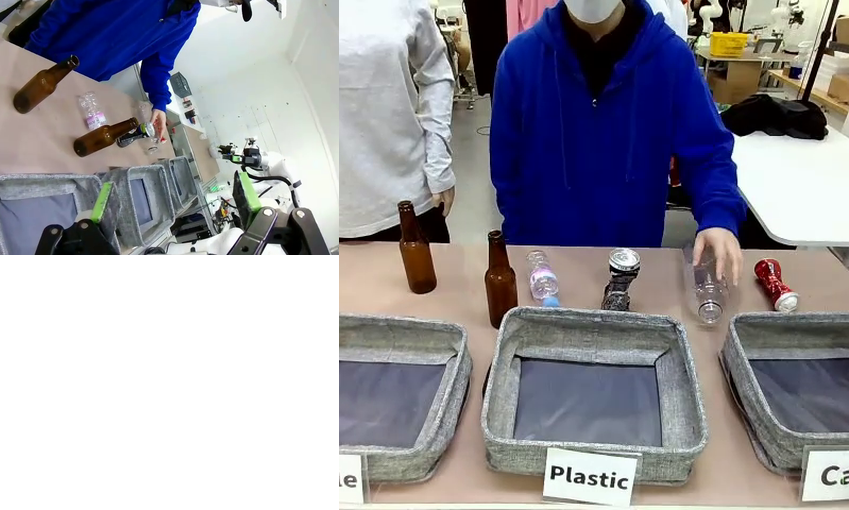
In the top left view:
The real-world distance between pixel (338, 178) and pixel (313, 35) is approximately two hundred forty centimetres.
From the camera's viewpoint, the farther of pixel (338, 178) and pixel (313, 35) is pixel (338, 178).
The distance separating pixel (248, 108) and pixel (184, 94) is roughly one hundred sixty-five centimetres.
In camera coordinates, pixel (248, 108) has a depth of three hundred forty-three centimetres.
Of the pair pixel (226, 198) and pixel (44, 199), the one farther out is pixel (226, 198).
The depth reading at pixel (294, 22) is two hundred thirty-nine centimetres.
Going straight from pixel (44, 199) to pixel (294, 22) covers three hundred twenty-six centimetres.
